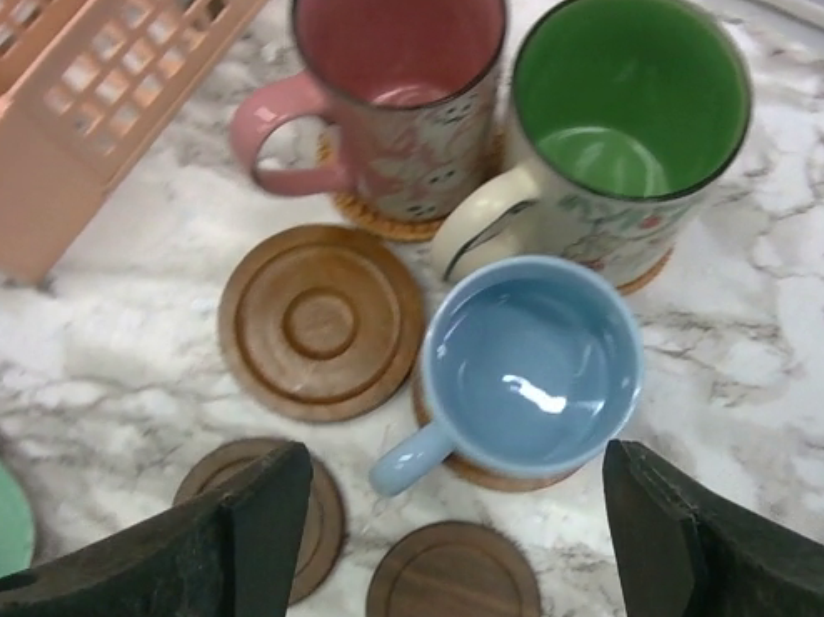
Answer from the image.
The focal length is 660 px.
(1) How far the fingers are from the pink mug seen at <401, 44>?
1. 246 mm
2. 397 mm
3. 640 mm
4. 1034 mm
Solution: 1.
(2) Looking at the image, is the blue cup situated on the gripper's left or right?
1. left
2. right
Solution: 2.
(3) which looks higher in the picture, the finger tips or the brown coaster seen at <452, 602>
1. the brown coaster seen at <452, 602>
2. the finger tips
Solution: 2.
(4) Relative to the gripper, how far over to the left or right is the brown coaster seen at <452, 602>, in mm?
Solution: 10 mm left
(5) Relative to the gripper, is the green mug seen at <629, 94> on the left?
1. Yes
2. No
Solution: 2.
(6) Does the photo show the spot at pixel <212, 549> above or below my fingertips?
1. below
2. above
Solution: 1.
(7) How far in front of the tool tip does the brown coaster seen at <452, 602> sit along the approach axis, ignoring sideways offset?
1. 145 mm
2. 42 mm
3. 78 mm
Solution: 2.
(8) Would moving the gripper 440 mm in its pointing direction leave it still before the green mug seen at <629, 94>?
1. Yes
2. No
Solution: 2.
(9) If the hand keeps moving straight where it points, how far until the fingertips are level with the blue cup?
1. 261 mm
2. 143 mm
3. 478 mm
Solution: 2.
